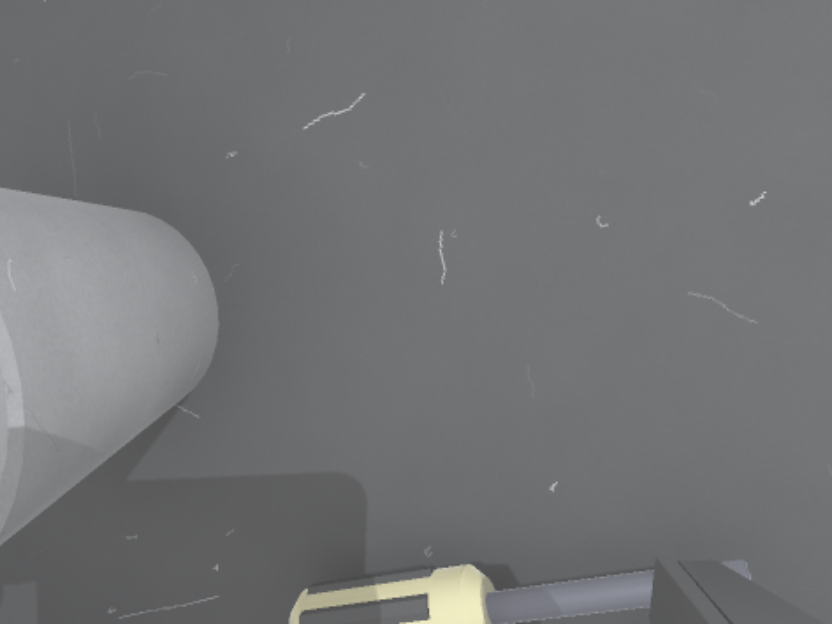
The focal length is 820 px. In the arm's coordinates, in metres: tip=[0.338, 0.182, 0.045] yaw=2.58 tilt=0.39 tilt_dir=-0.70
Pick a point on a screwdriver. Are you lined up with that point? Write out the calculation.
Screwdriver: at (438, 616)
Going straight down, the gripper lands at: (414, 405)
Gap right in the image ≈ 0.011 m
Gap up in the image ≈ -0.038 m
Image right, in the arm's axes = (cos(yaw), sin(yaw)) = (cos(2.58), sin(2.58)) = (-0.846, 0.533)
Image up, in the arm's axes = (-sin(yaw), cos(yaw)) = (-0.533, -0.846)
Move = gap right × image right + gap up × image up = 0.011 × (-0.846, 0.533) + (-0.038) × (-0.533, -0.846) = (0.011, 0.038) m
Target = tip + move = (0.338, 0.182) + (0.011, 0.038) = (0.349, 0.220) m
Length of the move = √(0.011² + 0.038²) = 0.040 m
Lined up (within 0.02 m)? 0.040 ≥ 0.02, so no
